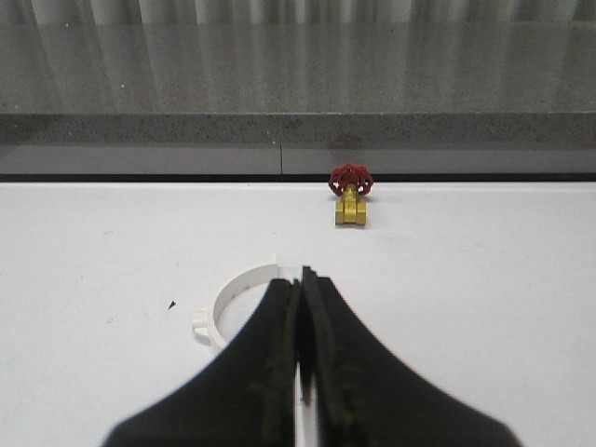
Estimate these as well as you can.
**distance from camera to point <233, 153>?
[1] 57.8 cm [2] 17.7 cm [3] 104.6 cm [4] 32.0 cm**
1

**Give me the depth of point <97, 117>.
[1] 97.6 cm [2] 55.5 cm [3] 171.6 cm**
2

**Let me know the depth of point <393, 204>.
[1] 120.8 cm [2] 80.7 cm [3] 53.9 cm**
3

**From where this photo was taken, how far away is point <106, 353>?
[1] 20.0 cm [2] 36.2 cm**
2

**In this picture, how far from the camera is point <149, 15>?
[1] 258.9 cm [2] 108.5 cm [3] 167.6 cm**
2

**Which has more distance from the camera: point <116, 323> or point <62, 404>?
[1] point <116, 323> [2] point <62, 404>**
1

